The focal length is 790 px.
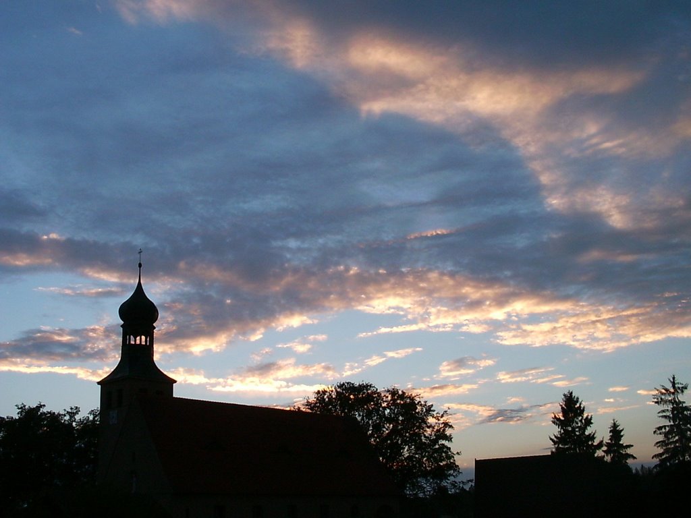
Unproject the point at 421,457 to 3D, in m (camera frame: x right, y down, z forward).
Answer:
(6.93, 18.14, 72.12)

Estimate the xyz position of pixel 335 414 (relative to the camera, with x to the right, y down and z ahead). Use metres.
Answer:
(-0.96, 14.21, 72.19)

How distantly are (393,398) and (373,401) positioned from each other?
206 cm

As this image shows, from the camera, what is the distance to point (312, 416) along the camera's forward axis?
6600cm

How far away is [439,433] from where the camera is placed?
239ft

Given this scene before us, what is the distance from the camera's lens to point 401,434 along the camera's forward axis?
2899 inches

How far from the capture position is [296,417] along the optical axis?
64.9 metres

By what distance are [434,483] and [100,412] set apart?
97.8 feet

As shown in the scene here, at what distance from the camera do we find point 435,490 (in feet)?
233

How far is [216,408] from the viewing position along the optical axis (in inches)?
2362

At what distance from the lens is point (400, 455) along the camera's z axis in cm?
7288

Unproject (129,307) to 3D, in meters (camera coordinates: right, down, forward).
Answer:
(-17.72, 3.95, 64.75)

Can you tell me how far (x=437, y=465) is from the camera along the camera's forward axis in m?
71.5

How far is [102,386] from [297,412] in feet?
51.9

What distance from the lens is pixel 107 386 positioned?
62125 millimetres

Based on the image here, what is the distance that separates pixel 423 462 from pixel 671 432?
23353 mm
